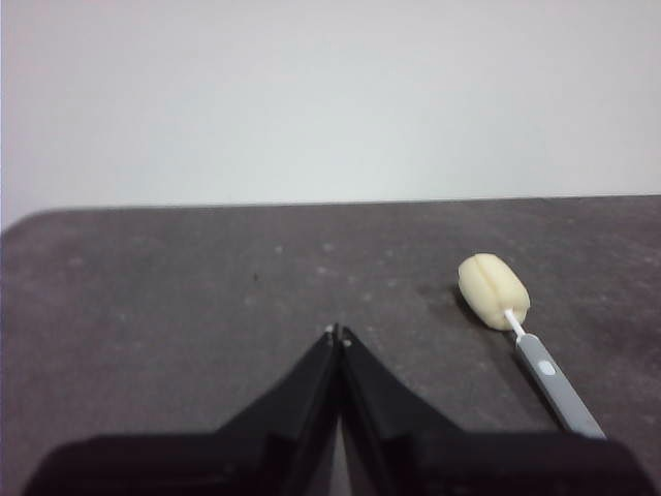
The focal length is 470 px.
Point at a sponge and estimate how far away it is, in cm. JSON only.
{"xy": [490, 286], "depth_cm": 42.6}
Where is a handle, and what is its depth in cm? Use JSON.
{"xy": [576, 419], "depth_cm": 31.1}
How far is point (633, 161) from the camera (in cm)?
83.9
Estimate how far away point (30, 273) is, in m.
0.52
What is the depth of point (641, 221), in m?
0.74
